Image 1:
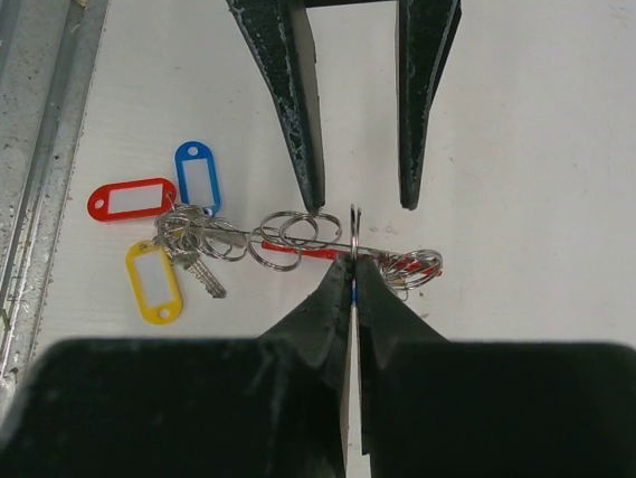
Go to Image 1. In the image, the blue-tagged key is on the left.
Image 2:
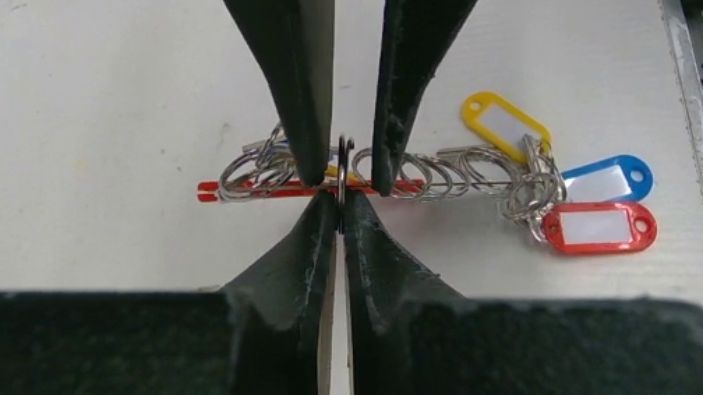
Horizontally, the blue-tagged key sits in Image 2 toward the right.
